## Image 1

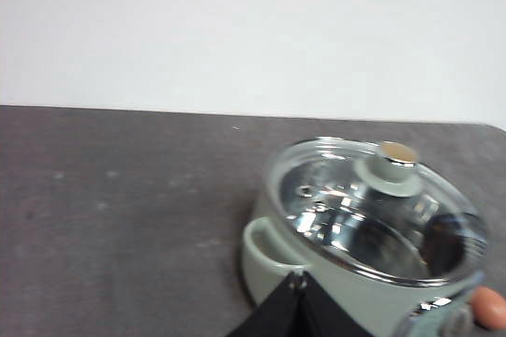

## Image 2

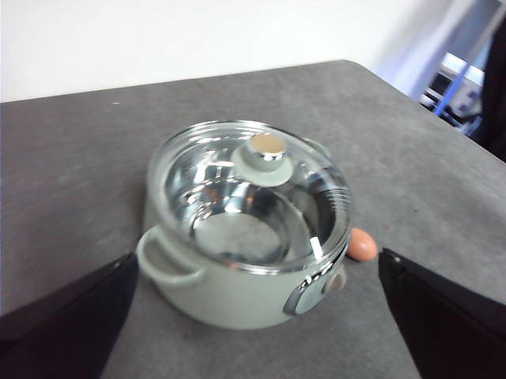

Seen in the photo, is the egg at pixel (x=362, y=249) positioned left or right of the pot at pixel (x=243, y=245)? Right
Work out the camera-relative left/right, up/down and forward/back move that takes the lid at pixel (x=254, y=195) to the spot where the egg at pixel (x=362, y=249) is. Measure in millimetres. Right by 159 millimeters; down by 79 millimeters; forward by 1 millimeter
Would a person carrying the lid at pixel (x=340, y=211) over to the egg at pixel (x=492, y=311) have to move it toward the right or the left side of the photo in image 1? Right
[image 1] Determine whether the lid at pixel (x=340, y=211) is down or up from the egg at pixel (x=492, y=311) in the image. Up
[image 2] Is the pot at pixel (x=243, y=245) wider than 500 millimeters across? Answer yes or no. No
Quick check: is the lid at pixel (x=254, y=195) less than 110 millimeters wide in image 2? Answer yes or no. No
